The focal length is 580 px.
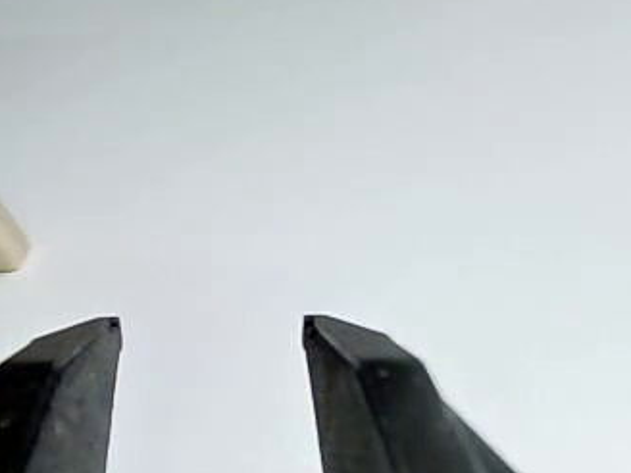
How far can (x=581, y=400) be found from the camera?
0.166 m

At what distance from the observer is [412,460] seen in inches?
2.46

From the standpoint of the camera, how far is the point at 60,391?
0.218 ft

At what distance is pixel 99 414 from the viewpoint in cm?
8.1

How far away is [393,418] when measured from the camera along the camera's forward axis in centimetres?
6.7

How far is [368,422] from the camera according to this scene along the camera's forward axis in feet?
0.221

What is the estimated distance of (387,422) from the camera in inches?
2.60
